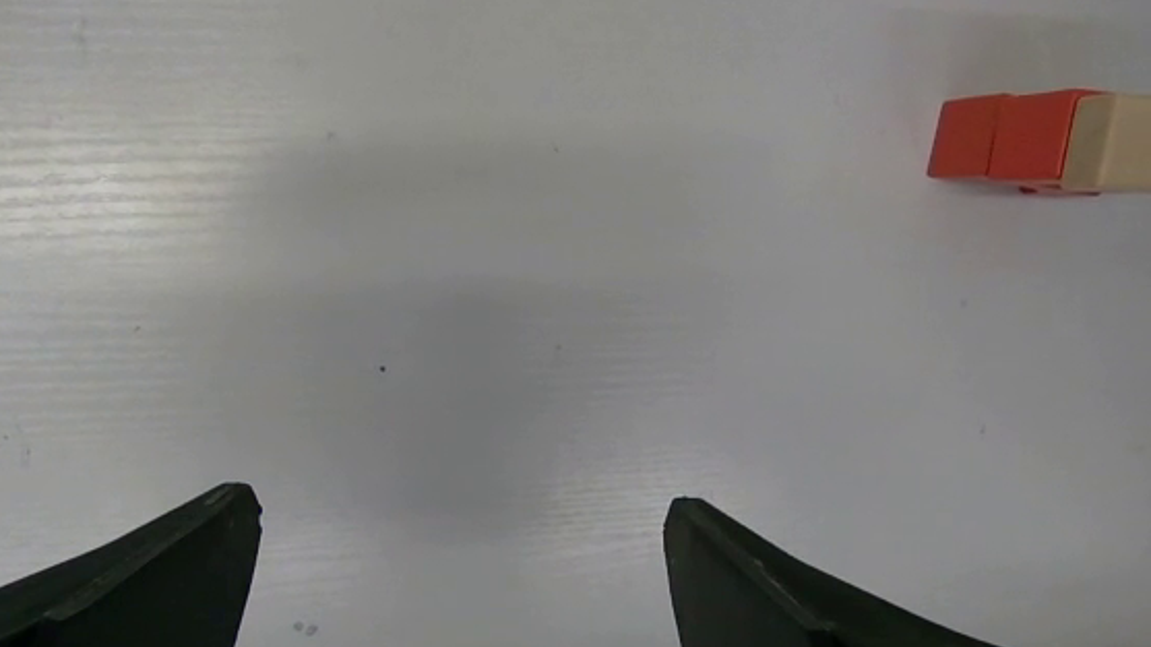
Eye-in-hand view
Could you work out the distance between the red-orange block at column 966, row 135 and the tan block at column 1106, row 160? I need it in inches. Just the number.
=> 2.3
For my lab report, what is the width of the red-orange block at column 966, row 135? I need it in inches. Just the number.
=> 0.9
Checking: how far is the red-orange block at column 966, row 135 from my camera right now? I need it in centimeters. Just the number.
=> 31.3
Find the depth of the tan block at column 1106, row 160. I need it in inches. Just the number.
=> 10.3
